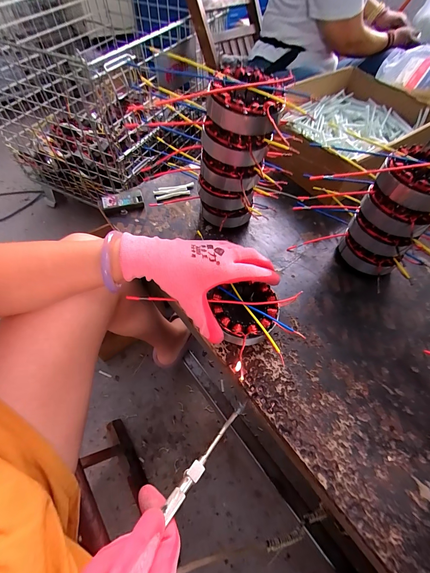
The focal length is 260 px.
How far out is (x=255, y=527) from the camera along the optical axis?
2.168 ft

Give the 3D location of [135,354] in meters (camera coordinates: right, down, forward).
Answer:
(-0.270, 0.231, 0.898)

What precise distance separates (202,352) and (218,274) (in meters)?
0.657

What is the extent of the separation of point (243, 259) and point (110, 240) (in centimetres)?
15.0

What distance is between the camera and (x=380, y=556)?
0.235 m

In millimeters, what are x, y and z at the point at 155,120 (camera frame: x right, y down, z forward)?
(-248, -694, 1098)

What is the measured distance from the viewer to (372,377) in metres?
0.321

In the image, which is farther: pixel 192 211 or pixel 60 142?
pixel 60 142

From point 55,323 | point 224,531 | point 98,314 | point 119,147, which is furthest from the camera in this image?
point 119,147

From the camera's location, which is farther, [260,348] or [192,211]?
[192,211]

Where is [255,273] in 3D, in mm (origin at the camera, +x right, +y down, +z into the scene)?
(47, -15, 306)

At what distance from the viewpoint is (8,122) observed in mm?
995

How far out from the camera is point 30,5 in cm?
135.2

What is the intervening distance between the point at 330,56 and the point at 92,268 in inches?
40.89

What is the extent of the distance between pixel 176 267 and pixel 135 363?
0.688 meters

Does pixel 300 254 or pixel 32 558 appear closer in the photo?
pixel 32 558

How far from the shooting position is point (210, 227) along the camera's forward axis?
437 millimetres

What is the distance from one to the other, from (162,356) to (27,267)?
1.446 feet

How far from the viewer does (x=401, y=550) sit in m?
0.238

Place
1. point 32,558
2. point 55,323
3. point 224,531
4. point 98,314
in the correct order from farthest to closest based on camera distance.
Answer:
point 224,531 > point 98,314 > point 55,323 > point 32,558

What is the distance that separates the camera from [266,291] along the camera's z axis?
0.340m

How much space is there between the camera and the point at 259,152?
0.320 meters

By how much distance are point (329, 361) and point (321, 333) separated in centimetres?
3.7
